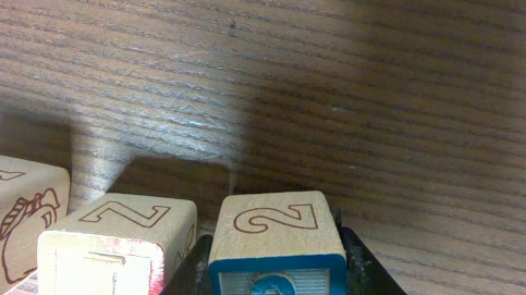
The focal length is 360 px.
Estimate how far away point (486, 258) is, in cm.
10.7
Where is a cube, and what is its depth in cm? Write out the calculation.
Pixel: (278, 262)
Opposite edges: (209, 262), (345, 262)
Span in pixels = 345 - 209 = 136 px
Real span ≈ 2.9 cm
Depth = focal length * real span / span in pixels = 360 * 2.9 / 136 = 7.7 cm
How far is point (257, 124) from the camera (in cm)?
10.5
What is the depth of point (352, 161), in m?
0.105
